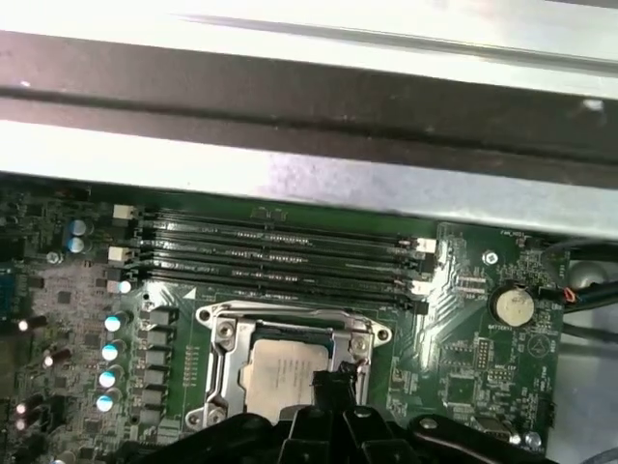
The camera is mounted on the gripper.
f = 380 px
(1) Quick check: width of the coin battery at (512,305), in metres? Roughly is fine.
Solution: 0.02 metres
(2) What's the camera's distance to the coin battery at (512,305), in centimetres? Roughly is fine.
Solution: 20 centimetres
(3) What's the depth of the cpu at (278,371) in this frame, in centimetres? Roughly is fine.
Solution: 20 centimetres
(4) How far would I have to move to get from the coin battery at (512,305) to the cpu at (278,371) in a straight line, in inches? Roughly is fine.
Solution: 5 inches
